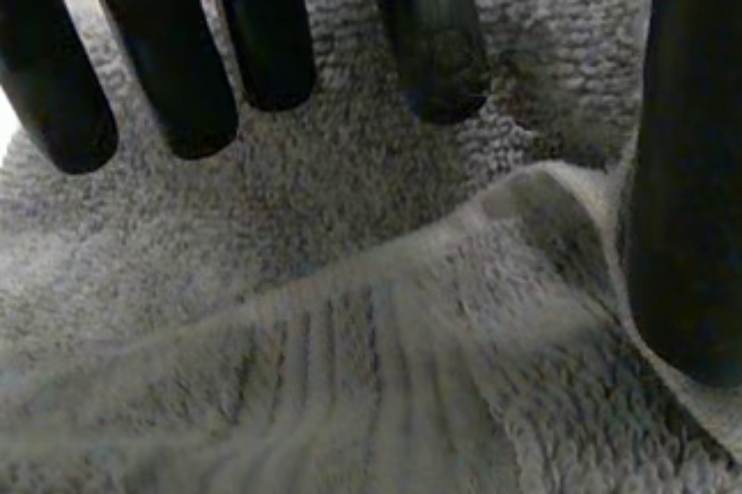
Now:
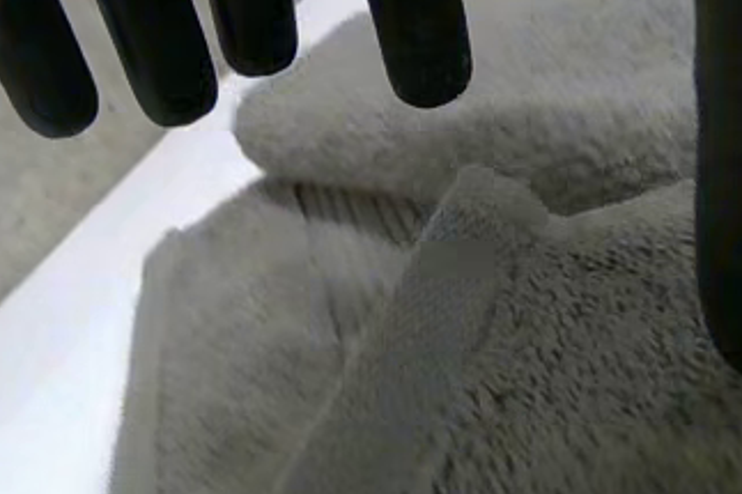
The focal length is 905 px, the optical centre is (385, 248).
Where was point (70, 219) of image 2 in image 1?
out of view
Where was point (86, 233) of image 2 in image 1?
out of view
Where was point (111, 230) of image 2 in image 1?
out of view
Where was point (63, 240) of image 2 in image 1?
out of view
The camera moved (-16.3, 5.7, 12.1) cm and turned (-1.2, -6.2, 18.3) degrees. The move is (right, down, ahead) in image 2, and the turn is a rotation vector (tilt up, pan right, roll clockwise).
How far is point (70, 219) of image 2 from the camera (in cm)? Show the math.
Same point in image 1: out of view, so can't triangulate
Depth by eye ≈ 50.5 cm
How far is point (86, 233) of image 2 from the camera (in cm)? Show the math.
Same point in image 1: out of view, so can't triangulate
Depth by eye ≈ 48.8 cm
